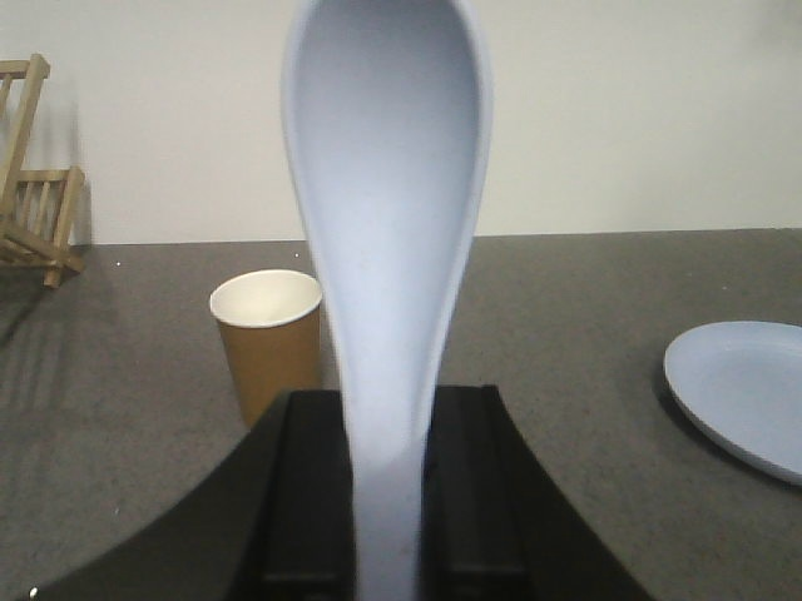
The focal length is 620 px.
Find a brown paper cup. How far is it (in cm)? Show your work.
Position in the image: (266, 359)
Edges: (227, 356), (318, 329)
Apparent size = sqrt((318 - 227)^2 + (356 - 329)^2) = 95 px
True size ≈ 7.2 cm
Depth = focal length * true size / apparent size = 620 * 7.2 / 95 = 47.0 cm
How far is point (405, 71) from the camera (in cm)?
11.2
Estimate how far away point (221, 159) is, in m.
0.860
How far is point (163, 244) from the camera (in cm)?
89.6
